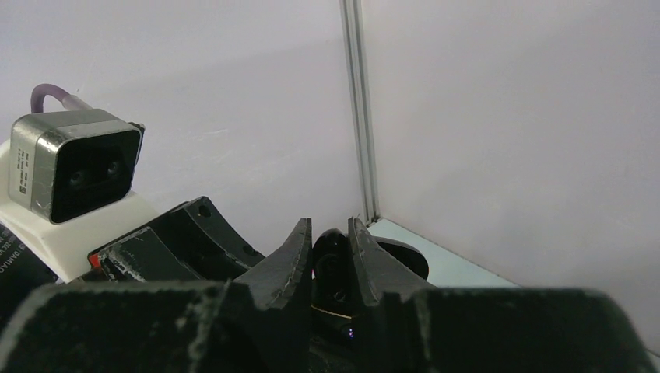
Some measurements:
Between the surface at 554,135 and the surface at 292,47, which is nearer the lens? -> surface at 554,135
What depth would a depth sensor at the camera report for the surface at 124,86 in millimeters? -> 500
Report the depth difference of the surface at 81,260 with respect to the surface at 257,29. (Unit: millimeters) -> -452
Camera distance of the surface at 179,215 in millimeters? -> 170
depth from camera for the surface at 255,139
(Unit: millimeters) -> 657
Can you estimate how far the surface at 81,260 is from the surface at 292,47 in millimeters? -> 586
